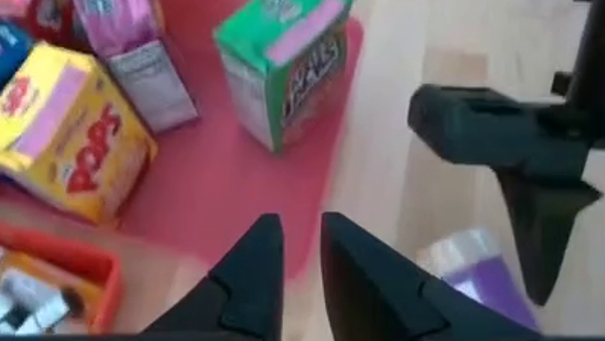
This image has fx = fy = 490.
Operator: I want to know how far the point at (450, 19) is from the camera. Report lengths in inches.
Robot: 16.1 inches.
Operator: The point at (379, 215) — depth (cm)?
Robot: About 35.1 centimeters from the camera.
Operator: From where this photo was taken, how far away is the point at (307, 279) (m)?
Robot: The depth is 0.336 meters.
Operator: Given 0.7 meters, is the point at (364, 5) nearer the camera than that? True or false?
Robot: true
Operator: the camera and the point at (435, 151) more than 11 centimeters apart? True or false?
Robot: true
